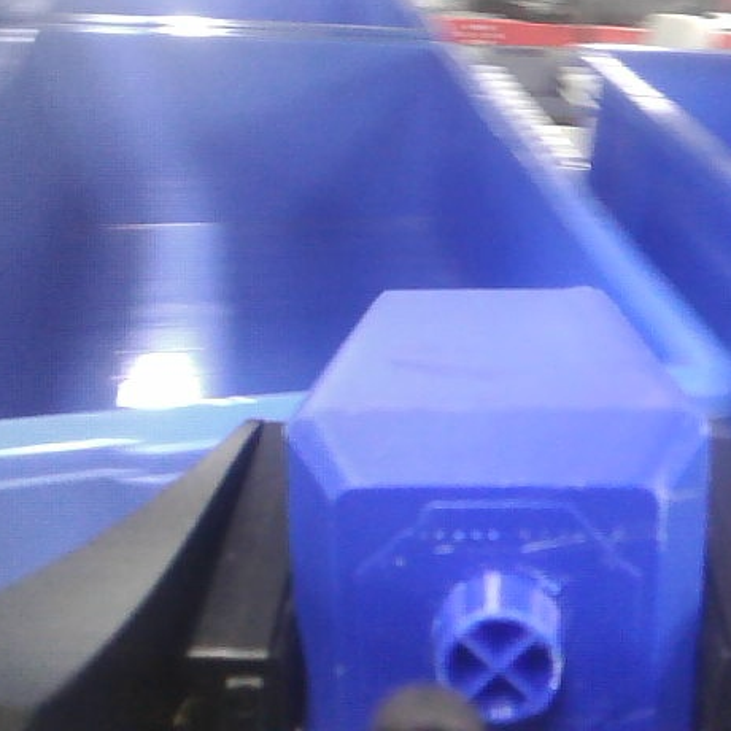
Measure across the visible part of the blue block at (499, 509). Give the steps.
Actual size: about 4.2 cm
Opposite edges: (290, 509), (706, 509)
Size in the image = 706 - 290 = 416 px
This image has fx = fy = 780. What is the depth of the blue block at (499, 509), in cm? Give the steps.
Distance = focal length * actual size / size in the image = 780 * 4.2 / 416 = 7.9 cm
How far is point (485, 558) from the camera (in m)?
0.075
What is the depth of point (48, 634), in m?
0.065
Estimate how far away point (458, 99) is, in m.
0.641
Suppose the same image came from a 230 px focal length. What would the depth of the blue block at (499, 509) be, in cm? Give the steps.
Distance = focal length * actual size / size in the image = 230 * 4.2 / 416 = 2.3 cm
